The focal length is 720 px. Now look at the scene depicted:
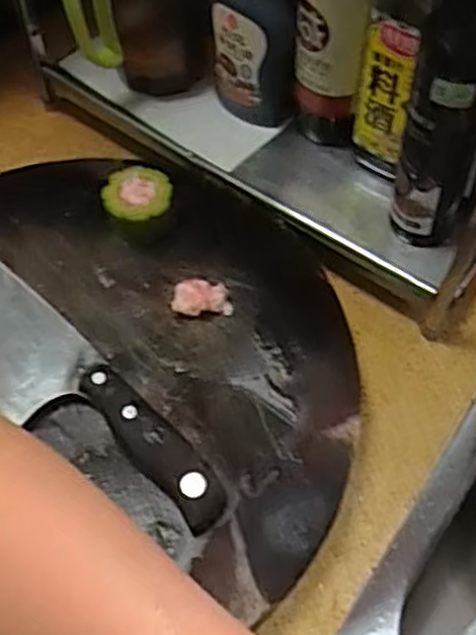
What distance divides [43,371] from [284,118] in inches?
10.95

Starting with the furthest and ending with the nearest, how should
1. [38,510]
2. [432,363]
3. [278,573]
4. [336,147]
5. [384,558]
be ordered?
[336,147] > [432,363] > [384,558] > [278,573] > [38,510]

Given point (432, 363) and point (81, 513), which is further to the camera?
point (432, 363)

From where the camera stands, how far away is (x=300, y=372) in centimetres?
46.3

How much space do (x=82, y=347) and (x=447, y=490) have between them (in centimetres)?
25.9

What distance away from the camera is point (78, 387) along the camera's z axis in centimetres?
45.2

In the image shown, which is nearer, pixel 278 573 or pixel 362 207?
pixel 278 573

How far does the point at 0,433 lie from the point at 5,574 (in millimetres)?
47

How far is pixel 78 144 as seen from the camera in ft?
2.046

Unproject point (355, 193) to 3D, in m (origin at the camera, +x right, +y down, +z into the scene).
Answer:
(0.092, -0.096, 0.552)

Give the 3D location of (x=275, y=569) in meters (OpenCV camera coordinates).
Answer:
(0.021, 0.135, 0.406)

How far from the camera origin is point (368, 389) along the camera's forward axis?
0.500 meters

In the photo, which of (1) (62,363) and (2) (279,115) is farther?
(2) (279,115)

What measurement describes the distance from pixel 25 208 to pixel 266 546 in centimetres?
30.1

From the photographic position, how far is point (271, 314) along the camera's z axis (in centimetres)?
48.8

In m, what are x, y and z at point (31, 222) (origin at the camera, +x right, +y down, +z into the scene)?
(-0.150, -0.070, 0.537)

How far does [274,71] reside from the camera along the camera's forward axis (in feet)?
1.790

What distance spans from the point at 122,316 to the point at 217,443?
0.110 metres

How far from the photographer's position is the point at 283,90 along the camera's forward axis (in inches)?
22.04

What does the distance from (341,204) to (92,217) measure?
0.616ft

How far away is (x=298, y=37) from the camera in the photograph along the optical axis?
509 millimetres

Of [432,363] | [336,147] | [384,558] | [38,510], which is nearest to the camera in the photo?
[38,510]

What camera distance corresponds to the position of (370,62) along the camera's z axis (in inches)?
18.78
